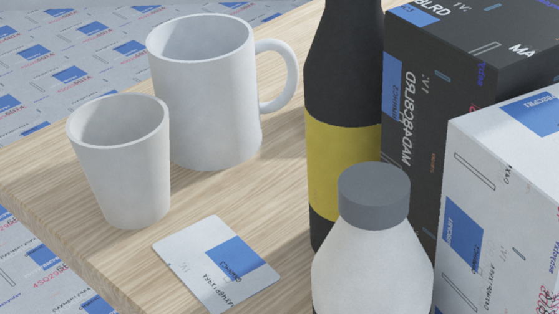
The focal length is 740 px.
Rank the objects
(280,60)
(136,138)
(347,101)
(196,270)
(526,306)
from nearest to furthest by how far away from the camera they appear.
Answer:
(526,306) → (347,101) → (196,270) → (136,138) → (280,60)

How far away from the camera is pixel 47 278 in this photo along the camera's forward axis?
6.004ft

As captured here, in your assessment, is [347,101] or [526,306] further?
[347,101]

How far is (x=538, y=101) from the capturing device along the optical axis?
0.308 meters

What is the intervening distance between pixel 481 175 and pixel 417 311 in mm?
70

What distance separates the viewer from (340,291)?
315 millimetres

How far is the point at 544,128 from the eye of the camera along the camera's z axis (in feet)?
0.956

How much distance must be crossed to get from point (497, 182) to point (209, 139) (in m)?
0.326

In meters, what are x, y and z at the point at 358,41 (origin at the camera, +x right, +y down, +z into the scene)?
(0.044, -0.064, 0.407)

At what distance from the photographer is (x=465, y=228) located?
1.031ft

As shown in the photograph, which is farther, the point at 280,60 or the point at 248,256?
the point at 280,60

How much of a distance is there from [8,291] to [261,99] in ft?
4.430

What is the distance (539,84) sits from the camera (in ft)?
1.057

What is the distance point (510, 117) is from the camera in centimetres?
29.9

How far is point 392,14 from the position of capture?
0.351 meters

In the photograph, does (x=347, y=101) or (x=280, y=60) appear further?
(x=280, y=60)

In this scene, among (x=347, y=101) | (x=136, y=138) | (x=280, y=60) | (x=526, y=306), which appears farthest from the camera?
(x=280, y=60)

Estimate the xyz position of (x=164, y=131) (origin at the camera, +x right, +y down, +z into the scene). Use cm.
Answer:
(-8.0, -1.8, 50.9)

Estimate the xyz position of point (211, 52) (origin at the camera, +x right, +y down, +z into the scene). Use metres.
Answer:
(-0.058, -0.088, 0.622)

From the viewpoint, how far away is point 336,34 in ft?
1.342

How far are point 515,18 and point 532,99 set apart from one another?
50mm

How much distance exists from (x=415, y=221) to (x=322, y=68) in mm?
101

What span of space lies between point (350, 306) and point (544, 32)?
148mm
